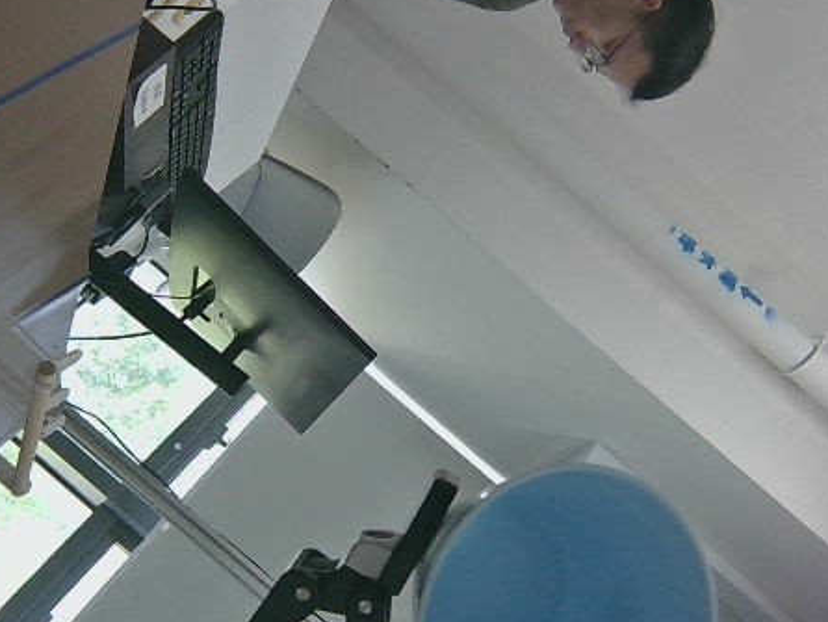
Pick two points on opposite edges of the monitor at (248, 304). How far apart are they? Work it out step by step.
Physical span ≈ 31.6 cm
Edges: (171, 228), (338, 394)
Span in pixels = √((338 − 171)² + (394 − 228)²) = 235 px
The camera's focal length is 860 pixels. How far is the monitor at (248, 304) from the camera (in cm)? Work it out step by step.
Depth = focal length × physical span / span in pixels = 860 × 31.6 / 235 = 115.6 cm
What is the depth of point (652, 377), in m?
2.368
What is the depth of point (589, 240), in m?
2.495
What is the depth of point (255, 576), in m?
1.359
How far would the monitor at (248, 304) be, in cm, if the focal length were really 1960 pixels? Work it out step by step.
Depth = focal length × physical span / span in pixels = 1960 × 31.6 / 235 = 263.6 cm
